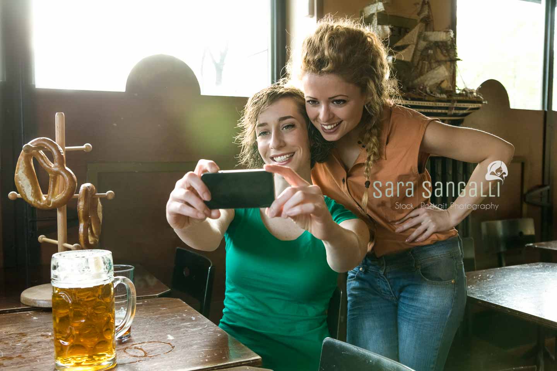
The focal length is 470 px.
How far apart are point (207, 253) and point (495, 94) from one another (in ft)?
8.16

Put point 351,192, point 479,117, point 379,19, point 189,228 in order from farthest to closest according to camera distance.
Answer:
1. point 479,117
2. point 379,19
3. point 351,192
4. point 189,228

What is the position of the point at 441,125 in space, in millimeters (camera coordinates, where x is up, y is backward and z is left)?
(196, -1539, -537)

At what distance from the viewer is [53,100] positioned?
221 centimetres

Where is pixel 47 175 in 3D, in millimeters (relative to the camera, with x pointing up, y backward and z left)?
(45, -2160, 1063)

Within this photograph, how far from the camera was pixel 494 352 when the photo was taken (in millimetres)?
3219

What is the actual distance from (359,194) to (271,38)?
5.36ft

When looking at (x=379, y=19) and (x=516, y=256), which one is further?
(x=516, y=256)

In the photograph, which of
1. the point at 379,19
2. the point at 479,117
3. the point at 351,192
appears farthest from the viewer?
the point at 479,117

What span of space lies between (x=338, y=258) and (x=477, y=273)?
4.32ft

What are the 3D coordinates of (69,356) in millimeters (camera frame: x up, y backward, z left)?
(-310, -850, 379)

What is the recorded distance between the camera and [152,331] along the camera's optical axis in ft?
3.63

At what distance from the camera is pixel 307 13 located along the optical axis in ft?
8.58

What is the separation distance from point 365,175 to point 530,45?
3230mm

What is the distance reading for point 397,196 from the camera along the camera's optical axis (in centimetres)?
153

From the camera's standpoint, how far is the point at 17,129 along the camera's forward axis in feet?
7.06

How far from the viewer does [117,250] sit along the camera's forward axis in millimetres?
2365

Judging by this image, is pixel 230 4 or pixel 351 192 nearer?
pixel 351 192

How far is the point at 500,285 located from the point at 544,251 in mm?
1047

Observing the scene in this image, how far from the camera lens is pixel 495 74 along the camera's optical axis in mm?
3689

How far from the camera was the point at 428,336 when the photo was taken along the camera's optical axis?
1499 millimetres

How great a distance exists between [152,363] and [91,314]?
6.5 inches

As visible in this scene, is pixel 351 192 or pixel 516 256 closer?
pixel 351 192
